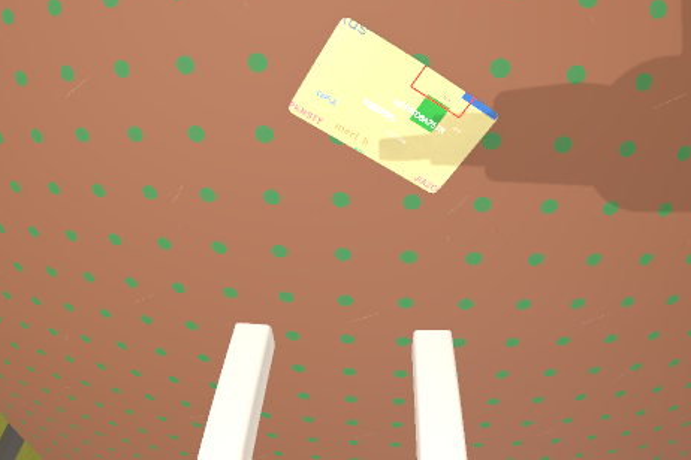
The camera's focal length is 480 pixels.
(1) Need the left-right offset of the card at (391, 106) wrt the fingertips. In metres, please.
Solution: 0.015 m to the right or so.
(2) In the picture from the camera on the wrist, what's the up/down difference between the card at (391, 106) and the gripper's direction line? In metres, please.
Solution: Estimate: 0.028 m up.
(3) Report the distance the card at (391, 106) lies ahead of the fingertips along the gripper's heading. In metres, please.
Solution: Approximately 0.114 m.
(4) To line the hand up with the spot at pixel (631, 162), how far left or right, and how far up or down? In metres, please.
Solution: That's 0.144 m to the right and 0.003 m up.
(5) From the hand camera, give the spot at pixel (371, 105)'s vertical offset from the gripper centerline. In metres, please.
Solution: Looks like 0.029 m up.
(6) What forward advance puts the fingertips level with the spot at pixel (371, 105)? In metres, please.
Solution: 0.114 m from the fingertips.
